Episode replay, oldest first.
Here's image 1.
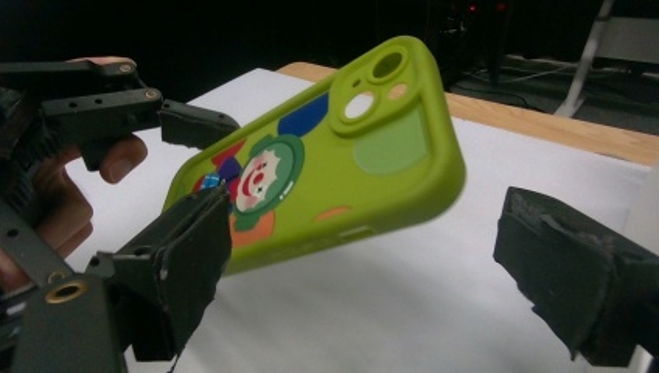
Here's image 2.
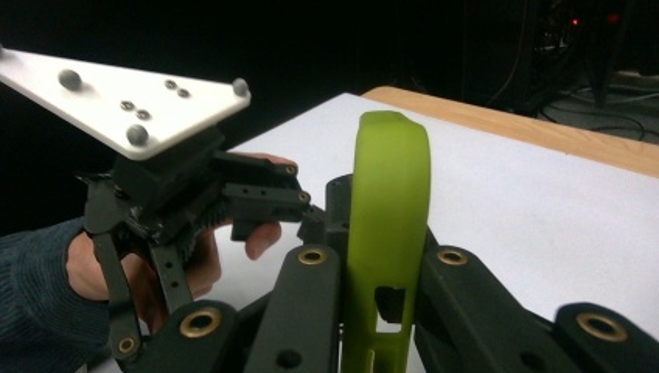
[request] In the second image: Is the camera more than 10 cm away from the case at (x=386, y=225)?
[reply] No.
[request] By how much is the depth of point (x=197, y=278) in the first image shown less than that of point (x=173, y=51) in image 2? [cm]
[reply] 94.0
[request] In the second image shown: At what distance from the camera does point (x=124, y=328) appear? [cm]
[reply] 12.9
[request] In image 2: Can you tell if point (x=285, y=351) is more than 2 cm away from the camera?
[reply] Yes.
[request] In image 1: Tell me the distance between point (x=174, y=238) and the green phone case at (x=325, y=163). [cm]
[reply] 6.5
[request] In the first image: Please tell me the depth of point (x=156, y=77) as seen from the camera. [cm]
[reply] 112.4
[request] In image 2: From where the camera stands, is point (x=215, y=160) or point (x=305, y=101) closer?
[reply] point (x=215, y=160)
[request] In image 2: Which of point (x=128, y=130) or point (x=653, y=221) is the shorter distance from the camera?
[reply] point (x=128, y=130)
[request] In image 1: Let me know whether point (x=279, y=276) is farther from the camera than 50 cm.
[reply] No.
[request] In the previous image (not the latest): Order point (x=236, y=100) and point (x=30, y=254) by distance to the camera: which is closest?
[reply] point (x=30, y=254)
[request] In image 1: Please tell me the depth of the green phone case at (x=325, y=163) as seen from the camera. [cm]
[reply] 12.0
